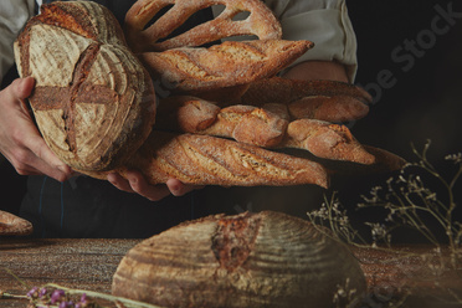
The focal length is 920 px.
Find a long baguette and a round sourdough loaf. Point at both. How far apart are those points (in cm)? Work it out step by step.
Long baguette: pixel (219, 163), depth: about 127.3 cm
Round sourdough loaf: pixel (85, 85), depth: about 125.8 cm
Gap in the image plane: about 21.4 cm
Depth gap = 127.3 - 125.8 = 1.5 cm
Total distance = sqrt(gap in the image plane^2 + depth gap^2) = sqrt(21.4^2 + 1.5^2) = 21.5 cm
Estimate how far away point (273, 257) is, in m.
1.05
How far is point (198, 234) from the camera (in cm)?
108.5
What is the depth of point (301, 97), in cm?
138.4
